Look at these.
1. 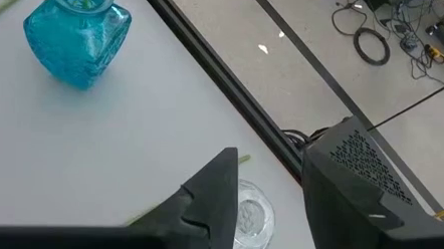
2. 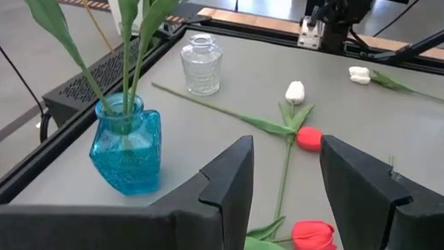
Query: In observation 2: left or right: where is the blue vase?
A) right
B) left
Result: B)
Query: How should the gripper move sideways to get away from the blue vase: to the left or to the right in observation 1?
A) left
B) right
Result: B)
